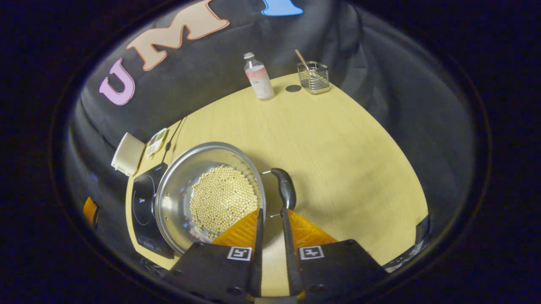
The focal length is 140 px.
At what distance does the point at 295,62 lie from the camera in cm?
44.4

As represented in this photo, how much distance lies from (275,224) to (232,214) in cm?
8.5

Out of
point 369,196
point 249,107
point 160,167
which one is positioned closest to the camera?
point 369,196

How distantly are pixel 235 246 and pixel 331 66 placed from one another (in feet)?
2.412

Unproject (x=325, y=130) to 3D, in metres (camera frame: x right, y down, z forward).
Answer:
(0.125, -0.065, 0.290)

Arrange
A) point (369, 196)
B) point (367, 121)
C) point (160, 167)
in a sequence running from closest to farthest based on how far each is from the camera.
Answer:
point (369, 196) → point (367, 121) → point (160, 167)

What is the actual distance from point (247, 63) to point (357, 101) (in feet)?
2.210

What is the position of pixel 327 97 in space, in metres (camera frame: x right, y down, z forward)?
(0.170, -0.198, 0.352)

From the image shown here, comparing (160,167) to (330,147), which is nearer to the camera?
(330,147)

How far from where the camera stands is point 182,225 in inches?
8.62

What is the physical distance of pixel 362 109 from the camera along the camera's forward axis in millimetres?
291

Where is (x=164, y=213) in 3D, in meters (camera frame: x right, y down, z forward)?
(-0.238, 0.147, 0.208)

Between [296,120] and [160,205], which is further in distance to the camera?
[296,120]

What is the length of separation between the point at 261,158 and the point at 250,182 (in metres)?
0.069

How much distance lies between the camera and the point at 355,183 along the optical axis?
0.684 ft

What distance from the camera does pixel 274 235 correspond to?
0.650ft

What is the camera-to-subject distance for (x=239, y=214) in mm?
226

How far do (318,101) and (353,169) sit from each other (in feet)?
0.798

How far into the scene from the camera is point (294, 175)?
253 mm

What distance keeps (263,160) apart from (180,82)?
0.493 metres

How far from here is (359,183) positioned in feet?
0.677

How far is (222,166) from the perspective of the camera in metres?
0.287

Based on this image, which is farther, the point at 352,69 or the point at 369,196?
the point at 352,69
